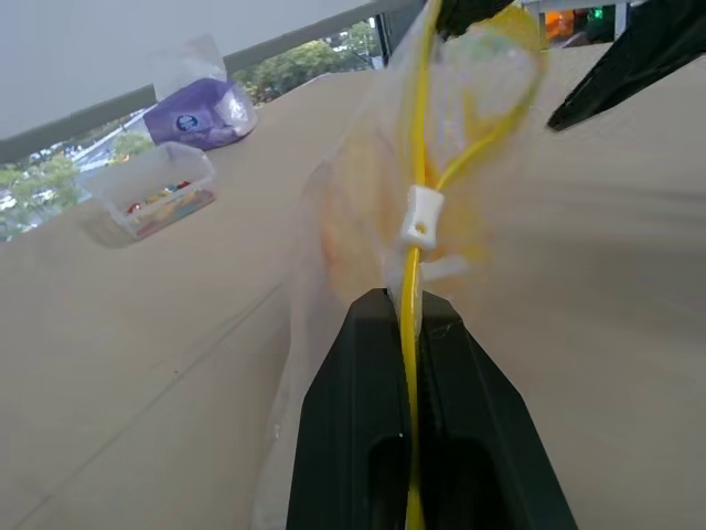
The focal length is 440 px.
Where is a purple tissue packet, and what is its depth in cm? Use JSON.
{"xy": [210, 115], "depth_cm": 48.1}
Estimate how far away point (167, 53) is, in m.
0.495
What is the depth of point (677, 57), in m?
0.102
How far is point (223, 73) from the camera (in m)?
0.498
